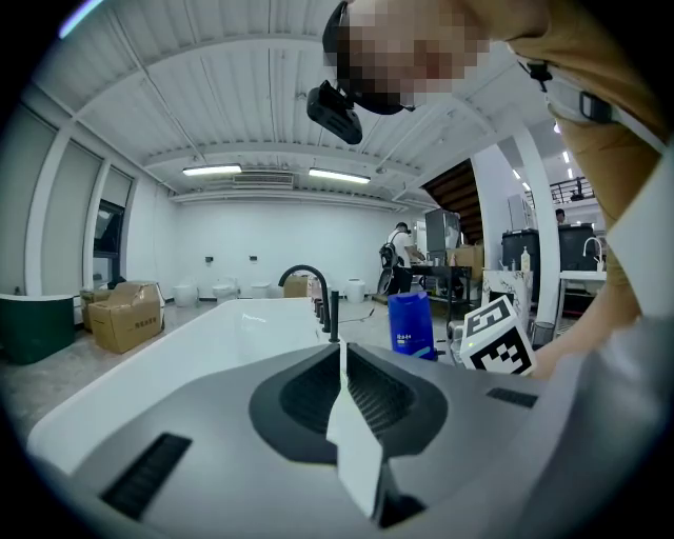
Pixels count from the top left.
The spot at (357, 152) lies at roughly 7.9 feet from the camera.
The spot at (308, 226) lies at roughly 12.3 feet from the camera.
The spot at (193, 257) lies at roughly 9.8 feet from the camera.
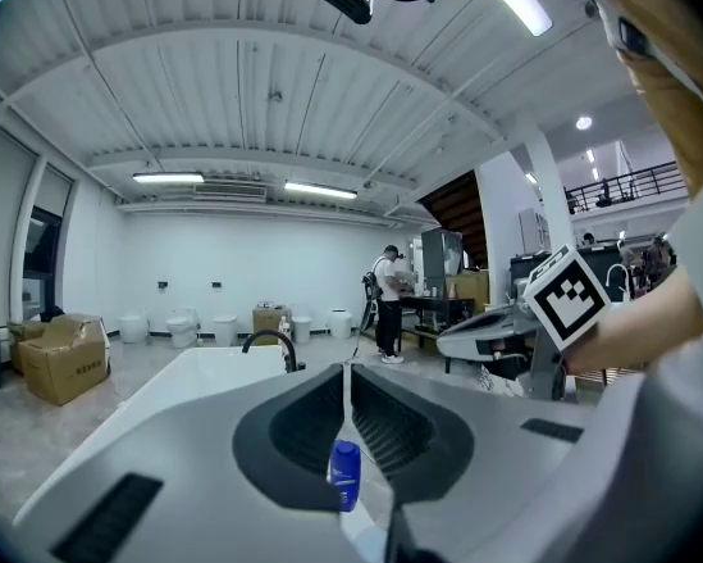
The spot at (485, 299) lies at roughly 7.2 feet from the camera.
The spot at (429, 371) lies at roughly 7.1 feet from the camera.
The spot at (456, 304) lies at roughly 6.8 feet from the camera.
